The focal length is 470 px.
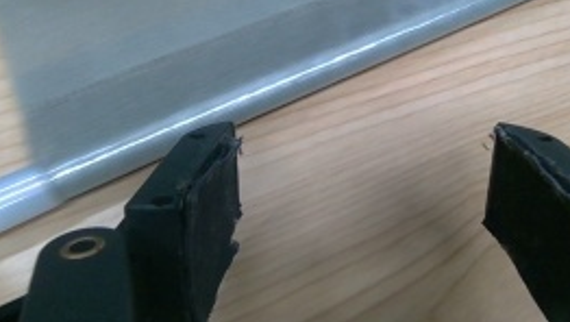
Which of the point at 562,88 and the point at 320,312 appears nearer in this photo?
the point at 320,312

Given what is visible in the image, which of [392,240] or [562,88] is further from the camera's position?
[562,88]

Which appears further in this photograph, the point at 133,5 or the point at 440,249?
the point at 133,5

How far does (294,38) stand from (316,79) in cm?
1.7

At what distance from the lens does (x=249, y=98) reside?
133mm

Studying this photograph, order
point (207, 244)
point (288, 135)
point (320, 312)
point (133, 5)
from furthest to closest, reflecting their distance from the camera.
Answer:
point (133, 5), point (288, 135), point (320, 312), point (207, 244)

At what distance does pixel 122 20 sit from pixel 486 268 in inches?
4.93

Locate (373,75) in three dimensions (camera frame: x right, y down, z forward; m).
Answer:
(0.026, -0.025, 0.137)

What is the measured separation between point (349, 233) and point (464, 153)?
0.039 meters

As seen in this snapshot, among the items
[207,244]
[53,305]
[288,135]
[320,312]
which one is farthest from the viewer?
[288,135]

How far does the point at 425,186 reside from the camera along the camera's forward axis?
12.0 centimetres

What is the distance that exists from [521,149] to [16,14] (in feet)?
0.490

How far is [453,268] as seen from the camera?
0.110 metres

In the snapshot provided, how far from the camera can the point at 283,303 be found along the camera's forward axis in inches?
4.22

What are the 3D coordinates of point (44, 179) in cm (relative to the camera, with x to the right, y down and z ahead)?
(-5.4, 0.4, 11.2)

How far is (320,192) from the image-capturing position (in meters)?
0.119

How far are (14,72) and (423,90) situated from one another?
0.385 feet

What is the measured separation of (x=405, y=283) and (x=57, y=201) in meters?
0.083

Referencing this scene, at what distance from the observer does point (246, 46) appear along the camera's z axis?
14.2 centimetres

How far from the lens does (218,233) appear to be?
0.084m

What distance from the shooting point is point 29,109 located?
0.132m

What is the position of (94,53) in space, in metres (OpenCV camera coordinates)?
(-0.056, -0.032, 0.142)

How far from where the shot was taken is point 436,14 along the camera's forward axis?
0.148 metres
